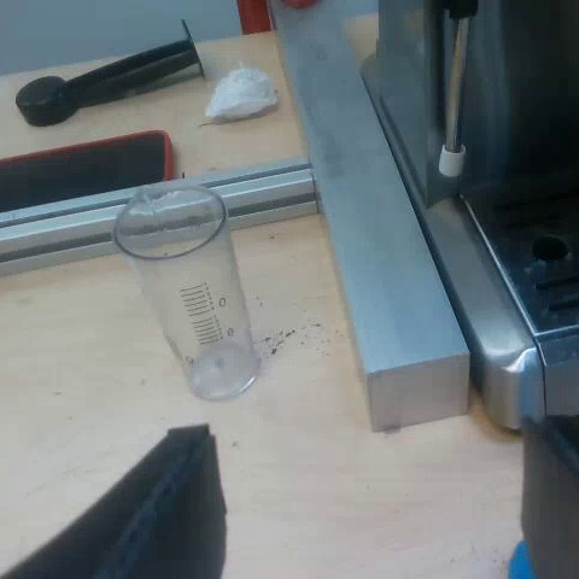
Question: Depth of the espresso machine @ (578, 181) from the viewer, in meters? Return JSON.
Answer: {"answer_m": 0.416}

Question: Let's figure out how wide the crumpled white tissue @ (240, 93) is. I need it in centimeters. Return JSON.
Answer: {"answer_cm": 5.2}

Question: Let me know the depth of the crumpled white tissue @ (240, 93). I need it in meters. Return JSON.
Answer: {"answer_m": 0.590}

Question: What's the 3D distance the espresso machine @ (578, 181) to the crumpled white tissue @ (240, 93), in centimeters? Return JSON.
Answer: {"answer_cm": 29.5}

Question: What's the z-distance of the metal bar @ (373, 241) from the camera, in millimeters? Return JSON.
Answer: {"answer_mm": 402}

